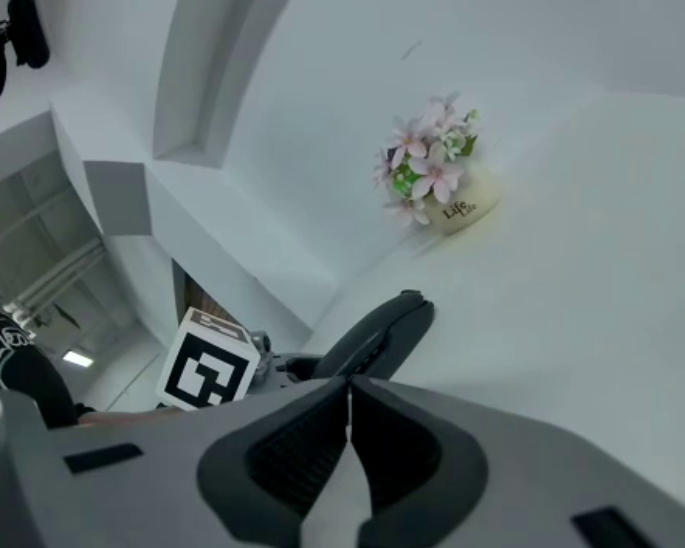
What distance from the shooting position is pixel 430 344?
22.9 cm

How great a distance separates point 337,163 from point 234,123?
0.325 m

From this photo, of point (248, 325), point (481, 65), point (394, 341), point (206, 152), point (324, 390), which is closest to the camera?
point (324, 390)

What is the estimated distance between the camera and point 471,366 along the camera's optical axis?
0.167 meters

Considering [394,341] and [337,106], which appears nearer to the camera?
[394,341]

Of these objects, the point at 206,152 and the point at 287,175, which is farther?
the point at 206,152

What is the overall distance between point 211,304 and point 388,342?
160.0cm

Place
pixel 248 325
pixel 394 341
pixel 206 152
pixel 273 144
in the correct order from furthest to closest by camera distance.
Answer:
pixel 248 325 → pixel 206 152 → pixel 273 144 → pixel 394 341

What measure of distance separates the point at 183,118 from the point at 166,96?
0.105m

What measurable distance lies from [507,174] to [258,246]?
61.5 centimetres

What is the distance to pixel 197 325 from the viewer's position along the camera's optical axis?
0.160 meters

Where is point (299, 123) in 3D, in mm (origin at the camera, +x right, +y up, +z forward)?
(-101, 346, 474)

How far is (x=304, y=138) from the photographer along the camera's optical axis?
0.495 metres

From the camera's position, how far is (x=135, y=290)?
217.2 centimetres

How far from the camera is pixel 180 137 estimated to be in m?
0.573

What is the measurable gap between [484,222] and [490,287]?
14.3 cm

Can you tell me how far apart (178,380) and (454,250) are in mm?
358

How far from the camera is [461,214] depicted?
330 mm

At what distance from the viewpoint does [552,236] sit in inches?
6.86

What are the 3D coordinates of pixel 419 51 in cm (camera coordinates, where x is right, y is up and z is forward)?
(13.0, 38.4, 29.4)

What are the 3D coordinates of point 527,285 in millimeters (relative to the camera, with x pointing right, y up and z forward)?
(159, -12, 169)

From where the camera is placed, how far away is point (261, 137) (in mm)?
537

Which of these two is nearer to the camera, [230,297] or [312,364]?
[312,364]
